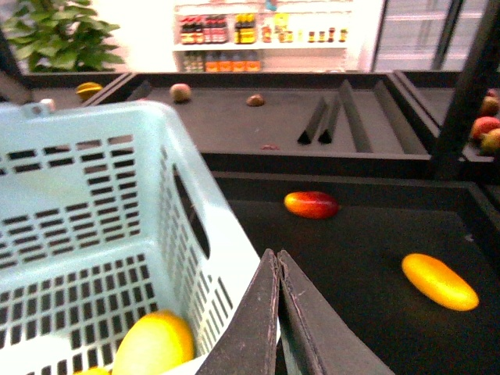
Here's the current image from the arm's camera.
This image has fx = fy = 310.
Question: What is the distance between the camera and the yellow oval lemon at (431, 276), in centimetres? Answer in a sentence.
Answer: The camera is separated from the yellow oval lemon at (431, 276) by 53.1 cm.

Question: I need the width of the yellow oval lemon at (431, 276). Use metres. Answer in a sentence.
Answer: The yellow oval lemon at (431, 276) measures 0.061 m across.

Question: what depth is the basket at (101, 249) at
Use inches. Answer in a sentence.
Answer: In this image, the depth of the basket at (101, 249) is roughly 15.7 in.

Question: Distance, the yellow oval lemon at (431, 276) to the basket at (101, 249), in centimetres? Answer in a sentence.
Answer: The basket at (101, 249) lies at a distance from the yellow oval lemon at (431, 276) of about 52.5 cm.

